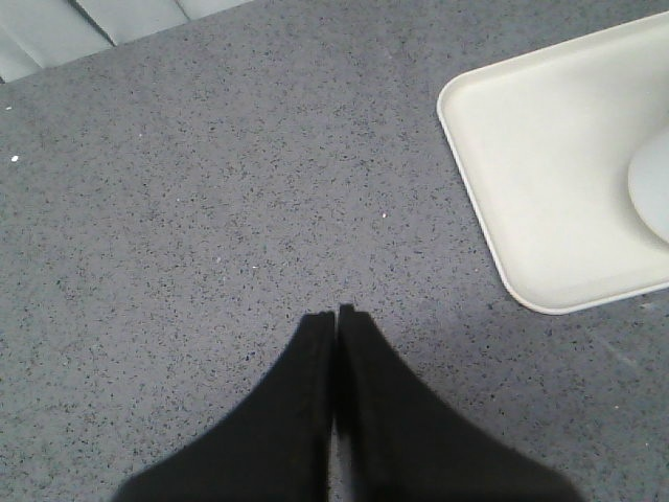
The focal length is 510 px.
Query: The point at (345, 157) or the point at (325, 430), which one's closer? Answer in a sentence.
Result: The point at (325, 430) is closer to the camera.
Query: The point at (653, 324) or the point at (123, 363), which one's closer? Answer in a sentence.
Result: The point at (653, 324) is closer to the camera.
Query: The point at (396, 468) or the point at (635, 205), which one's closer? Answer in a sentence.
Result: The point at (396, 468) is closer to the camera.
